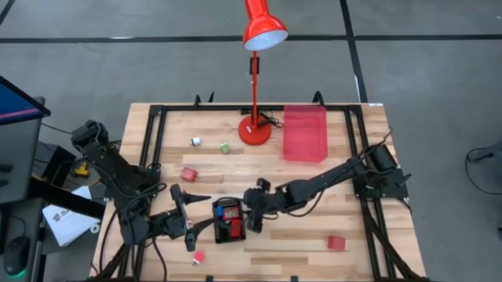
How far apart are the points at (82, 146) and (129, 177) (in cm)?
21.6
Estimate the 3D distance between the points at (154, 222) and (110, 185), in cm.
15.2
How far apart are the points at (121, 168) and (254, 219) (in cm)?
47.5
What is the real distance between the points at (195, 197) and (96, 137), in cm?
31.3
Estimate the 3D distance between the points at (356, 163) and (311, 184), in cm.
13.6
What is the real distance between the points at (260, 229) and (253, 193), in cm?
11.6
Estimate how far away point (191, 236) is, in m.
0.659
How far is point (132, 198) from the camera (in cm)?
65.2
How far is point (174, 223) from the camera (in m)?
0.592
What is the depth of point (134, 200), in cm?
65.1
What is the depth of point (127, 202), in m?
0.648
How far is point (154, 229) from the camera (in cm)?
63.4
